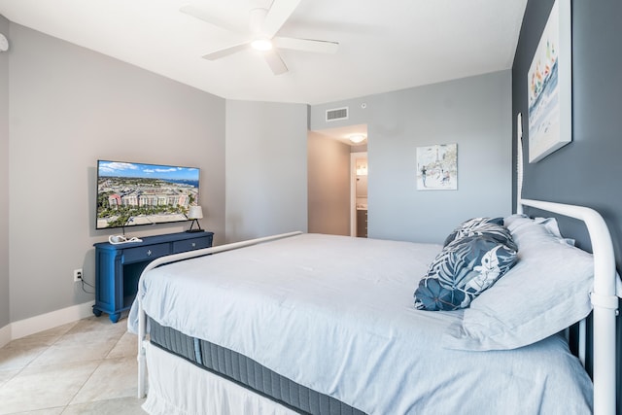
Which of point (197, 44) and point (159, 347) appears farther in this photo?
point (197, 44)

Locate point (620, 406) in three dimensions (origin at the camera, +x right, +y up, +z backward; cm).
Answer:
(77, -50, -73)

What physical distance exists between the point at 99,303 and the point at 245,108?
3073 millimetres

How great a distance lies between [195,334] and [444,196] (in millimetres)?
3215

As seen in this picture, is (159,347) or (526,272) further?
(159,347)

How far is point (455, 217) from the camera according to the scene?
3561 mm

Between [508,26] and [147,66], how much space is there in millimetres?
3592

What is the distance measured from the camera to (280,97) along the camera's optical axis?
4242 millimetres

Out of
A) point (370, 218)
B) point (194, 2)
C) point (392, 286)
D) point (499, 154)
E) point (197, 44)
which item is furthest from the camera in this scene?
point (370, 218)

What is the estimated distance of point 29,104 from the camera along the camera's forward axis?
2.51 m

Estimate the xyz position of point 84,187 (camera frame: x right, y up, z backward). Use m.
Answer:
(-2.23, 0.20, -2.87)

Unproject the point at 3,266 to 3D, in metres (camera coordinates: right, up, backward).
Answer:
(-2.48, -0.48, -2.36)

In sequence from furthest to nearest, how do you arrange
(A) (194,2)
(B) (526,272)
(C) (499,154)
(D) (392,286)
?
(C) (499,154)
(A) (194,2)
(D) (392,286)
(B) (526,272)

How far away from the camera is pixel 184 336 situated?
1.53 meters

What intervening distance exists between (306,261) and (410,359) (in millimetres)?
1031

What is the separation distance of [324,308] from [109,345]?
2.19m

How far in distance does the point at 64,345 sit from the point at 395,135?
405 cm

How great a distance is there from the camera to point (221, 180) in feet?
14.3

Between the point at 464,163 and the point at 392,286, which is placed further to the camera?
the point at 464,163

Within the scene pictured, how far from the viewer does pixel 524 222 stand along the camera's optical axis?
149 centimetres

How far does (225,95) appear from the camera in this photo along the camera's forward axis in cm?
426

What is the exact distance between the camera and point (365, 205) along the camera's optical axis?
257 inches

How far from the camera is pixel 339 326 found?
1.05 meters
